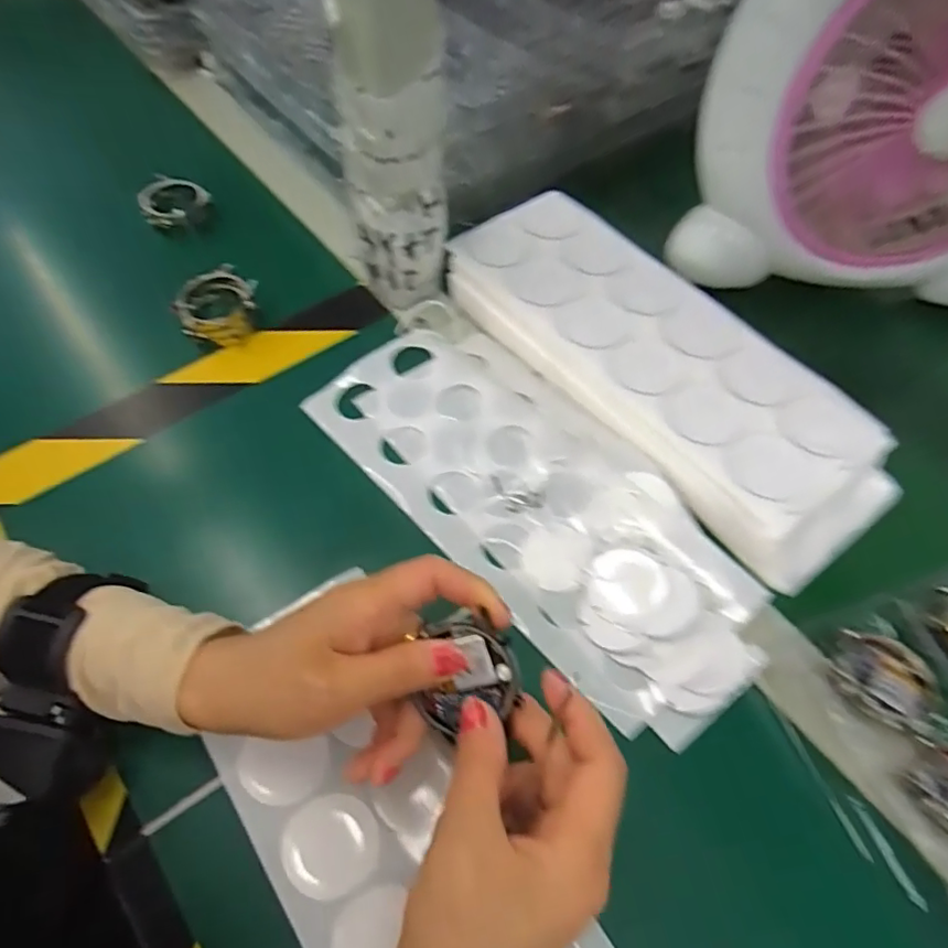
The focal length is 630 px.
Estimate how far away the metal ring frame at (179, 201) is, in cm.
48.2
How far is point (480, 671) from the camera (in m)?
0.250
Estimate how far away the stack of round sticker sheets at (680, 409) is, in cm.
39.6
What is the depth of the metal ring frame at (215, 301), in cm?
42.7
